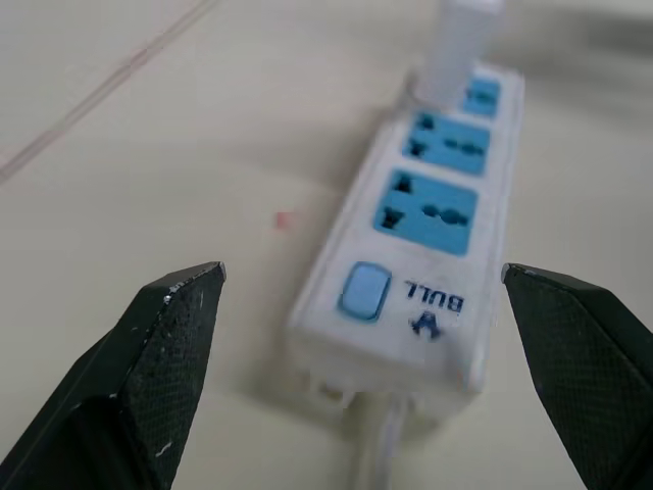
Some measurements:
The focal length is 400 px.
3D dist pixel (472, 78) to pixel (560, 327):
0.154 meters
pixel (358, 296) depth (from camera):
0.116 meters
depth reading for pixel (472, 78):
0.194 meters
